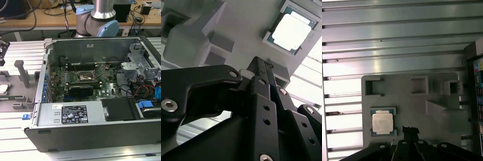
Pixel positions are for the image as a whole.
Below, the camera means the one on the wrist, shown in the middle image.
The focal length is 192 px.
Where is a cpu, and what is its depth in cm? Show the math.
Position in the image: (292, 31)
Opposite edges: (281, 47), (301, 16)
Size in the image = sqrt((301 - 281)**2 + (47 - 16)**2) = 37 px
True size ~ 4.8 cm
Distance = focal length * true size / size in the image = 192 * 4.8 / 37 = 24.9 cm
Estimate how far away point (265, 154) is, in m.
0.067
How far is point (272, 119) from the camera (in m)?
0.089
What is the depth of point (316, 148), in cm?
8.2
